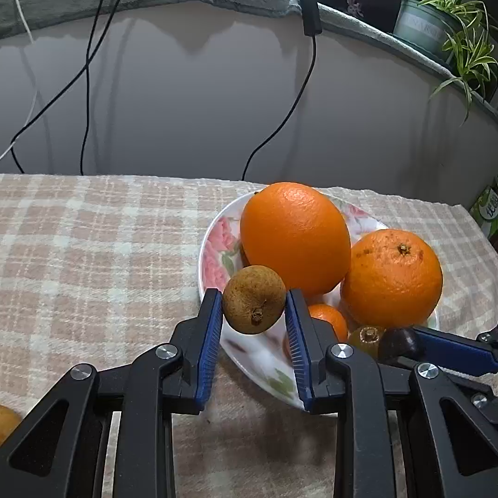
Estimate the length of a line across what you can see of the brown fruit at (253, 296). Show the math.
Physical span ≈ 3.0 cm
Edge pixels: (248, 335), (258, 265)
Span in pixels = √((258 - 248)² + (335 - 265)²) = 71 px
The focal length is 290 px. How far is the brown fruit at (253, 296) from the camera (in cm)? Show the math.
Depth = focal length × physical span / span in pixels = 290 × 3.0 / 71 = 12.3 cm
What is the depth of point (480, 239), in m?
0.35
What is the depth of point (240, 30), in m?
0.30
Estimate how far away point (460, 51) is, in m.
0.27
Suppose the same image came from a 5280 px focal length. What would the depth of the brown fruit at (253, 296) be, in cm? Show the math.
Depth = focal length × physical span / span in pixels = 5280 × 3.0 / 71 = 223.1 cm
